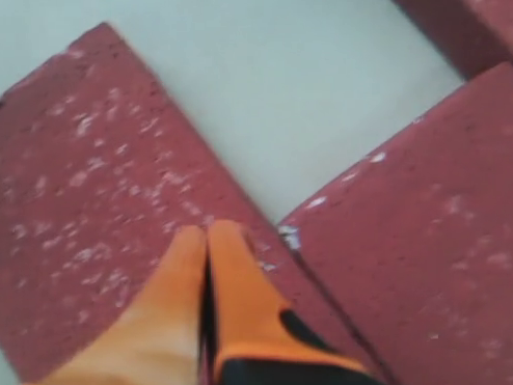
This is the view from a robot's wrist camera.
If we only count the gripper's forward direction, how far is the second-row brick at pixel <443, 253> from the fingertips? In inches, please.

2.5 inches

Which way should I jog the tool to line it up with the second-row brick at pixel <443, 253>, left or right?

right

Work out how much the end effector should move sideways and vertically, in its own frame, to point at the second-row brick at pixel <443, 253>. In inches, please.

right: 3.5 inches / down: 1.6 inches

